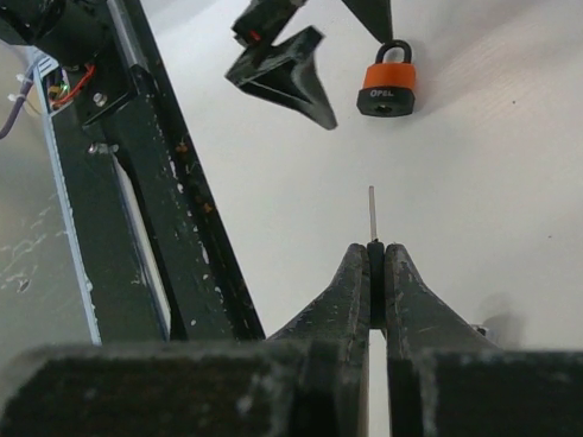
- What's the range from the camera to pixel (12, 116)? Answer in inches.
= 25.0
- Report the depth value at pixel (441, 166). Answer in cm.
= 38.9
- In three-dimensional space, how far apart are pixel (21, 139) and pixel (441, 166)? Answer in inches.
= 19.0
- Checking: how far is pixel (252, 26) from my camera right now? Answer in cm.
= 32.8
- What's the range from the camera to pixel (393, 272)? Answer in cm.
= 11.6
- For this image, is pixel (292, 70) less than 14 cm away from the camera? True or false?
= false
